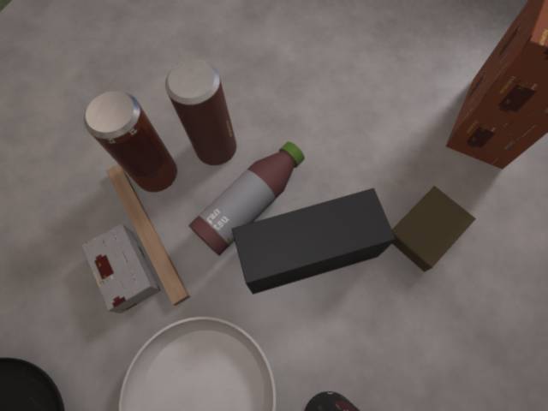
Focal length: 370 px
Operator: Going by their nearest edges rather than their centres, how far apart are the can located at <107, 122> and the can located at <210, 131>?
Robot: 28 mm
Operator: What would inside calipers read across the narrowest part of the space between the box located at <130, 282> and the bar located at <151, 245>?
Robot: 6 mm
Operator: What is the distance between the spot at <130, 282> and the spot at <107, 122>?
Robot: 163 mm
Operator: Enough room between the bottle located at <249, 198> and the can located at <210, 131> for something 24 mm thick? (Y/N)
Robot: Y
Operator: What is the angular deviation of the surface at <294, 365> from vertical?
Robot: 90°
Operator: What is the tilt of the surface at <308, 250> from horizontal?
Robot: 0°
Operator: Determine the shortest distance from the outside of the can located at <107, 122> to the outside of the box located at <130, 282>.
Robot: 52 mm
